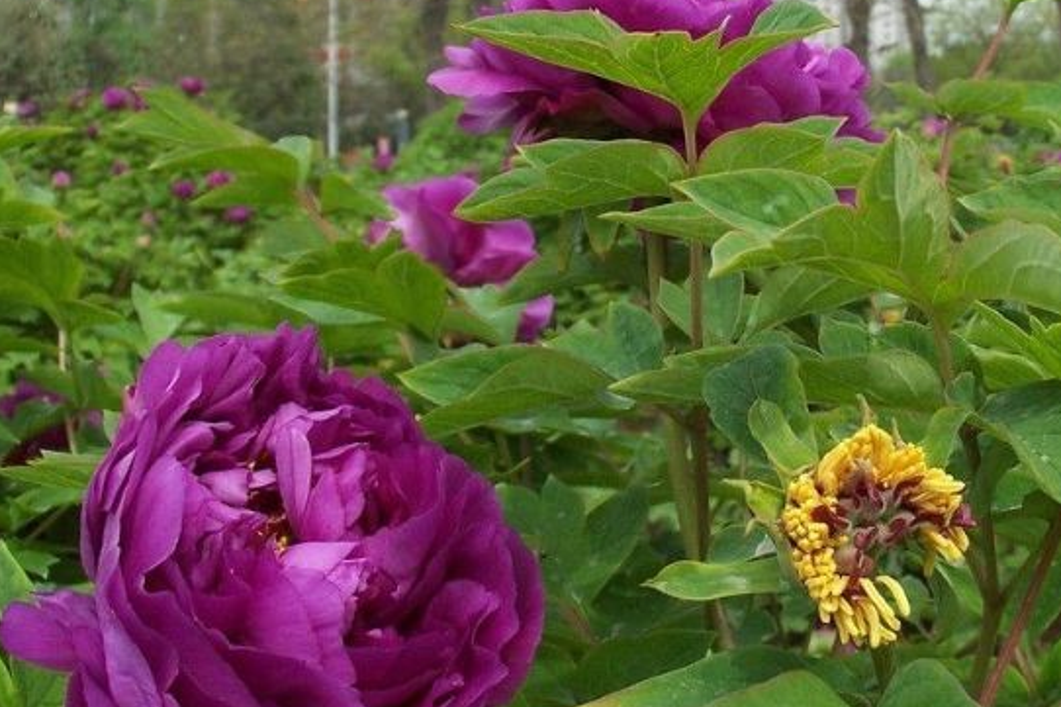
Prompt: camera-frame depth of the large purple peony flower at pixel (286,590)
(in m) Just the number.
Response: 0.629

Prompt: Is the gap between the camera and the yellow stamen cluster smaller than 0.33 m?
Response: No

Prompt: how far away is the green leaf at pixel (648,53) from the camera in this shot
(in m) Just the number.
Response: 0.685

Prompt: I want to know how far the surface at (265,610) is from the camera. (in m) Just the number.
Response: 0.628

